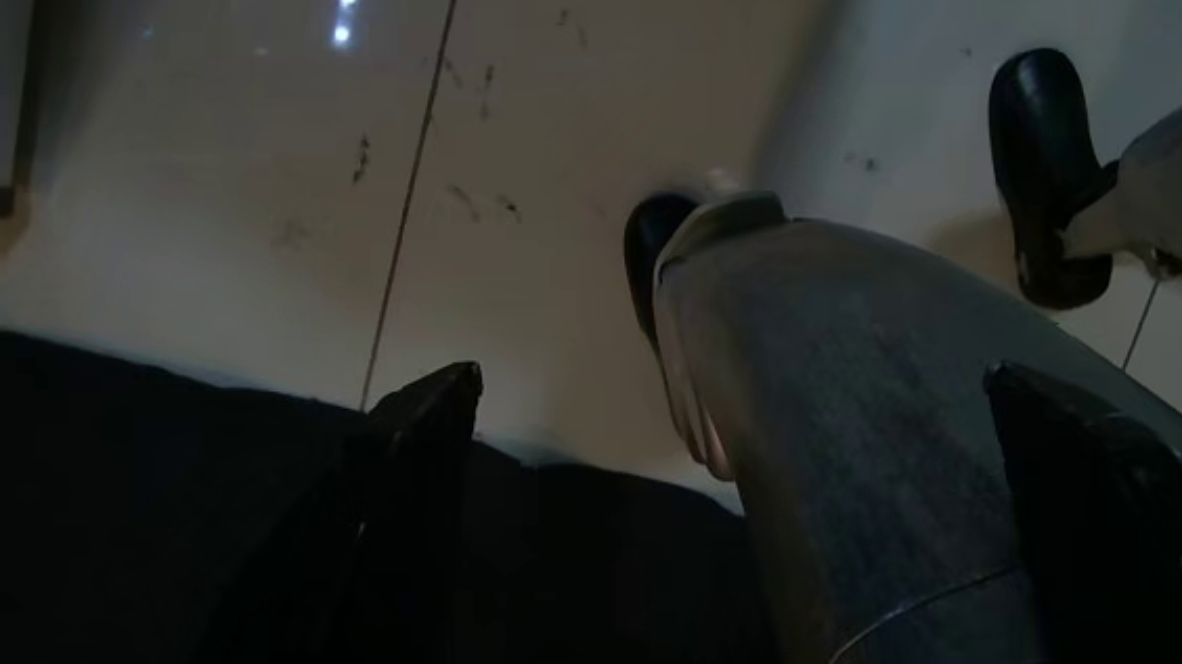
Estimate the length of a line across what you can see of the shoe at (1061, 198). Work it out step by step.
True size ~ 19.0 cm
Endpoints: (1029, 53), (1085, 302)
Apparent size = sqrt((1085 - 1029)**2 + (302 - 53)**2) = 255 px
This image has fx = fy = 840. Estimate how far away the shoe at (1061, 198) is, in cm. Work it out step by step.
Depth = focal length * true size / apparent size = 840 * 19.0 / 255 = 62.6 cm
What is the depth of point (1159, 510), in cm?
7.8
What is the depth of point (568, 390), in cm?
63.7
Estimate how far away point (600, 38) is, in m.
0.585
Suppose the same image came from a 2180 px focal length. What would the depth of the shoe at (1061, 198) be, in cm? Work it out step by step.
Depth = focal length * true size / apparent size = 2180 * 19.0 / 255 = 162.4 cm
